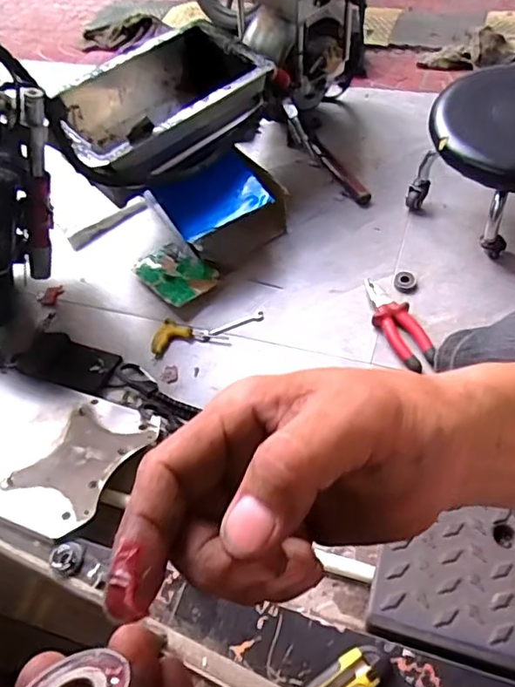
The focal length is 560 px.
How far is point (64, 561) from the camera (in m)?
0.673
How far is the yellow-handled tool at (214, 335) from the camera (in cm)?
96.4
